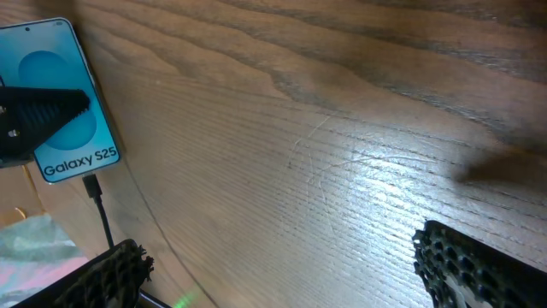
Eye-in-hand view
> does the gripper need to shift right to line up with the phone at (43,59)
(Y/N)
N
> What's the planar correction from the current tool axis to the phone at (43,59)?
left 0.209m, up 0.044m
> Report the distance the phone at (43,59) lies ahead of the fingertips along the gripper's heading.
~0.190m
